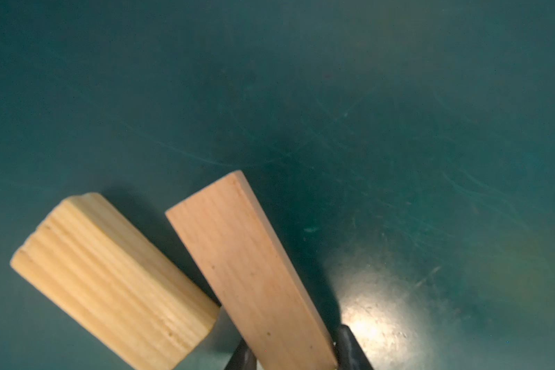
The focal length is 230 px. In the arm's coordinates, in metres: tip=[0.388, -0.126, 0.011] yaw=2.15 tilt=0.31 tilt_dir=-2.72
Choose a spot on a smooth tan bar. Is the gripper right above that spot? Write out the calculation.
Smooth tan bar: pixel (251, 281)
Spot straight below the gripper: (292, 341)
Offset right in the image: about -0.014 m
Offset up in the image: about 0.030 m
Image right, in the arm's axes = (cos(yaw), sin(yaw)) = (cos(2.15), sin(2.15)) = (-0.547, 0.837)
Image up, in the arm's axes = (-sin(yaw), cos(yaw)) = (-0.837, -0.547)
Move = offset right * image right + offset up * image up = -0.014 * (-0.547, 0.837) + 0.030 * (-0.837, -0.547) = (-0.017, -0.028) m
New position = tip + move = (0.388, -0.126) + (-0.017, -0.028) = (0.371, -0.154) m
Distance to move = sqrt((-0.017)^2 + (-0.028)^2) = 0.033 m
Lined up (within 0.02 m)? 0.033 >= 0.02, so no
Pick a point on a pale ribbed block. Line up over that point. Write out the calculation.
Pale ribbed block: pixel (111, 284)
Spot straight below the gripper: (292, 341)
Offset right in the image: about -0.059 m
Offset up in the image: about 0.030 m
Image right, in the arm's axes = (cos(yaw), sin(yaw)) = (cos(2.15), sin(2.15)) = (-0.547, 0.837)
Image up, in the arm's axes = (-sin(yaw), cos(yaw)) = (-0.837, -0.547)
Move = offset right * image right + offset up * image up = -0.059 * (-0.547, 0.837) + 0.030 * (-0.837, -0.547) = (0.007, -0.066) m
New position = tip + move = (0.388, -0.126) + (0.007, -0.066) = (0.395, -0.192) m
Distance to move = sqrt(0.007^2 + (-0.066)^2) = 0.066 m
Lined up to begin with (within 0.02 m)? 0.066 >= 0.02, so no
